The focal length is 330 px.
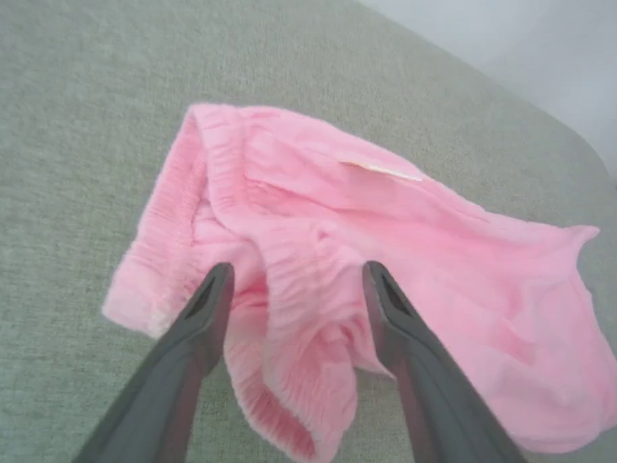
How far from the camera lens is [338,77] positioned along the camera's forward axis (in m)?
0.233

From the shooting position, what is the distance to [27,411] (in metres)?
0.111

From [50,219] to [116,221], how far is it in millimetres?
23

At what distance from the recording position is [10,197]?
0.401 feet

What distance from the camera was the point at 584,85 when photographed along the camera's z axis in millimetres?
582

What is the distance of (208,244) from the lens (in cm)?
12.5

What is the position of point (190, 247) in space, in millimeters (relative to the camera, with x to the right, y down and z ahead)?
(-44, 6, 124)

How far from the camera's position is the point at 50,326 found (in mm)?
119

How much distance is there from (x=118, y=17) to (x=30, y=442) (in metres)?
0.195

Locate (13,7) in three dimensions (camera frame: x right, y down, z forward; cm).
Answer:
(-14.0, -10.6, 14.7)

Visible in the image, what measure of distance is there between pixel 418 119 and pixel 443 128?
30 millimetres

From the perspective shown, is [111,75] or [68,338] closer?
[68,338]

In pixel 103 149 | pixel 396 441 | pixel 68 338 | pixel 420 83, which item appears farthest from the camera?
pixel 420 83

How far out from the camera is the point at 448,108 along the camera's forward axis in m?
0.293

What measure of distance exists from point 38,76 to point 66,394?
0.132 meters

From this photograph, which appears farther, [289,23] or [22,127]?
[289,23]

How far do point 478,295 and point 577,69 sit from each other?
606mm

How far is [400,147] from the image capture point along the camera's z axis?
0.233 m

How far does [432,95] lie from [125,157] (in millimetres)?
256

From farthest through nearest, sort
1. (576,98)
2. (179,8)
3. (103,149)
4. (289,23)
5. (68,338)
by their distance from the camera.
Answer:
(576,98)
(289,23)
(179,8)
(103,149)
(68,338)

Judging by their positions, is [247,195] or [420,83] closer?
[247,195]

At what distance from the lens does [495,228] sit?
0.209 meters

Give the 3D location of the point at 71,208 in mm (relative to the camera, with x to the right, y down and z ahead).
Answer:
(-94, -9, 130)
